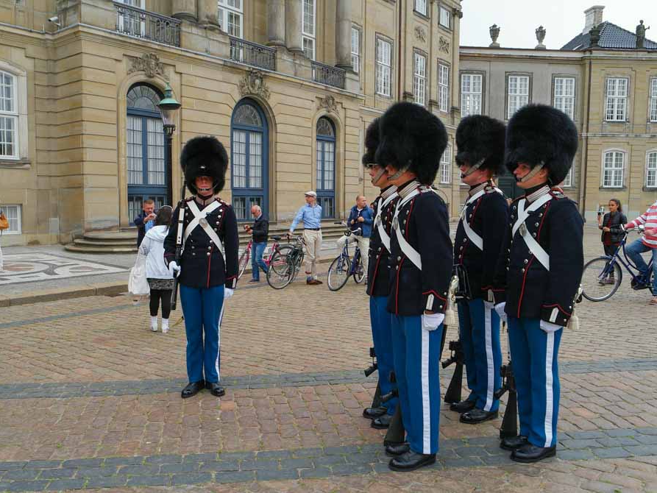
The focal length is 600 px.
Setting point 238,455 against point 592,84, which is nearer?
point 238,455

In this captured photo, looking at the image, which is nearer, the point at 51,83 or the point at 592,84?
the point at 51,83

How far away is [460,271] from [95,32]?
16.0m

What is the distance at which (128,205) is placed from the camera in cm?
1879

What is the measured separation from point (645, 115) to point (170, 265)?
151 feet

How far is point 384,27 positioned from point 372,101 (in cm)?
403

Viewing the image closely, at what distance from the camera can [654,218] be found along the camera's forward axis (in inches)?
395

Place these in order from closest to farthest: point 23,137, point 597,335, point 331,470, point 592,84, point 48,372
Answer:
point 331,470, point 48,372, point 597,335, point 23,137, point 592,84

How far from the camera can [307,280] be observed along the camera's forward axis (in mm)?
12641

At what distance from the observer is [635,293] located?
11.3 meters

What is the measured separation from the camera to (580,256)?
12.4 ft

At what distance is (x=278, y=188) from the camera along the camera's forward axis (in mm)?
23832

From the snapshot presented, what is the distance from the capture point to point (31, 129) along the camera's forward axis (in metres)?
17.9

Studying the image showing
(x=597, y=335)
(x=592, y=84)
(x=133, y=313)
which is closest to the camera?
(x=597, y=335)

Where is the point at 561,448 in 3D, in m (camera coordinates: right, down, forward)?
(1.64, 1.42, 4.20)

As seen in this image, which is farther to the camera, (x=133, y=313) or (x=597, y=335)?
(x=133, y=313)

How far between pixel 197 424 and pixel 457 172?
36946mm

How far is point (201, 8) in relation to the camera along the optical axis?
20.5m

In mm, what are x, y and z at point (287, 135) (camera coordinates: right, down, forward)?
(-1657, -4483, 23972)

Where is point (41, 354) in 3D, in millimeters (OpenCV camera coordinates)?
(-3248, 1220, 6752)

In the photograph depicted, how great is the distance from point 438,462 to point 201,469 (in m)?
1.57

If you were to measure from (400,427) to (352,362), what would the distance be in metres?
2.26

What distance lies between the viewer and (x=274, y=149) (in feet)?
77.6
